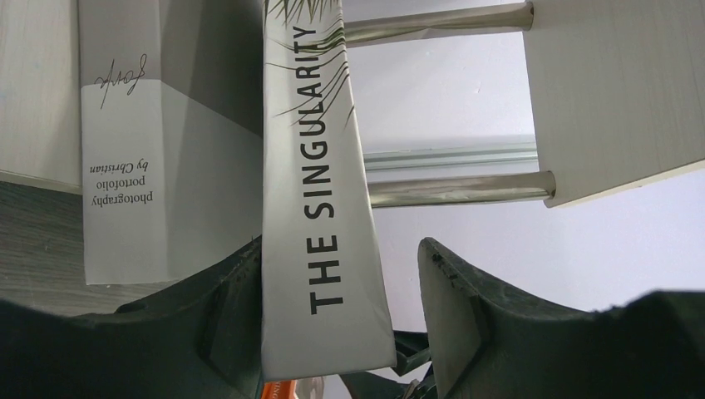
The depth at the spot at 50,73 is 0.146 m.
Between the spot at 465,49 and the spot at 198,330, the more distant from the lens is the spot at 465,49.
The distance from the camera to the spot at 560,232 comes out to 0.656 m.
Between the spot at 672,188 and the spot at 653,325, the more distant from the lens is the spot at 672,188.
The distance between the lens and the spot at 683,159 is 0.162 m.
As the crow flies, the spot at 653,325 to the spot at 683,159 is 0.174 m.
